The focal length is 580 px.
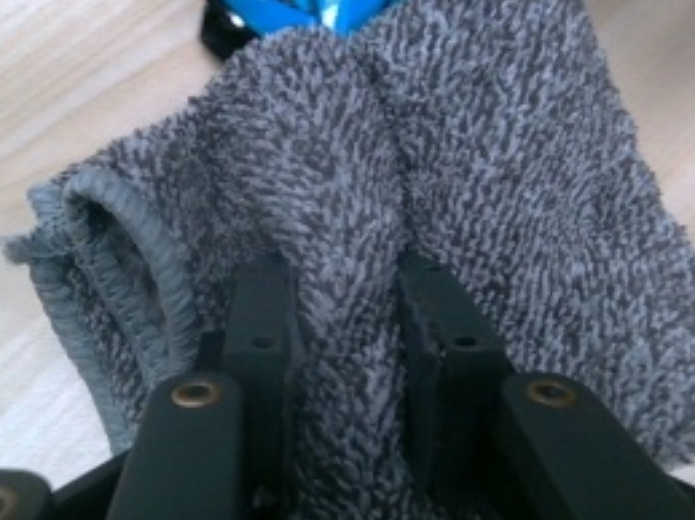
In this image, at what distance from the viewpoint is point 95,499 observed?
60 millimetres

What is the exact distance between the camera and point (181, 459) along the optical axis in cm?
5.6

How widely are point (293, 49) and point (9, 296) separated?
0.268 ft

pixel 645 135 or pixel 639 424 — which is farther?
pixel 645 135

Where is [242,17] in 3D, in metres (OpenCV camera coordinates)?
(-0.023, -0.053, 0.126)

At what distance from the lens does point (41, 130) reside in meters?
0.130

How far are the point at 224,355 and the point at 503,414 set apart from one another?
3.3 cm

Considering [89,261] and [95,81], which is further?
[95,81]

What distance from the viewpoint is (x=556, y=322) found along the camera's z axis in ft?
0.314

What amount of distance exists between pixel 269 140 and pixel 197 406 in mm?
41

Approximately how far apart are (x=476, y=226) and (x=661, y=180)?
7.9 centimetres

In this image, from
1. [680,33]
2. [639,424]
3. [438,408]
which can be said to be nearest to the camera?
[438,408]

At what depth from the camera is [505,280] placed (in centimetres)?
9.6

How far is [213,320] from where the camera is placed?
87 millimetres

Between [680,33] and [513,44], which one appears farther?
[680,33]

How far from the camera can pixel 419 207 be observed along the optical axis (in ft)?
0.308

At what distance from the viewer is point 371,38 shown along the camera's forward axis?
9.6 cm

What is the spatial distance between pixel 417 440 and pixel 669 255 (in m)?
0.054

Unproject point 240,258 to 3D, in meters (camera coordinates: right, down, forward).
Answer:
(-0.017, 0.000, 0.089)

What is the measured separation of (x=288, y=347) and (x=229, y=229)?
25 millimetres

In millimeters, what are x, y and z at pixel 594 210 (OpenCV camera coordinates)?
(40, -8, 100)

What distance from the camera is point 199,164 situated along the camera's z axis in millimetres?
88

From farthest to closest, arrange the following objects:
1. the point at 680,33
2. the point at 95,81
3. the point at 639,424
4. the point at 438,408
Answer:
the point at 680,33 → the point at 95,81 → the point at 639,424 → the point at 438,408
